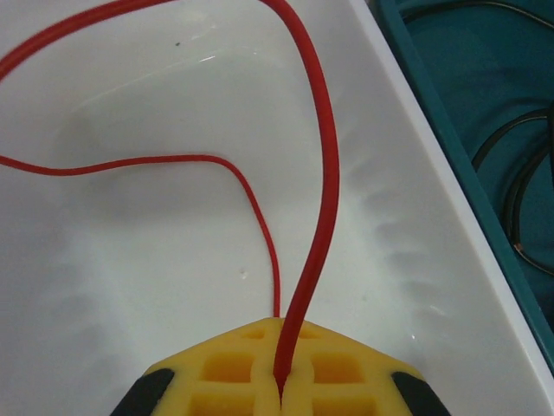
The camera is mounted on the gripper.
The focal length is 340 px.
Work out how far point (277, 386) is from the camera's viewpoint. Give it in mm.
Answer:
60 mm
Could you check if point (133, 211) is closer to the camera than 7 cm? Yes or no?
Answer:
No
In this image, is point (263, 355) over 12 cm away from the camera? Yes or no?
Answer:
No
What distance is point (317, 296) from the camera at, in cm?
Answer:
17.0 cm
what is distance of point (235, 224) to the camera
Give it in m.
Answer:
0.170 m
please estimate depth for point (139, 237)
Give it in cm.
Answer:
16.5 cm
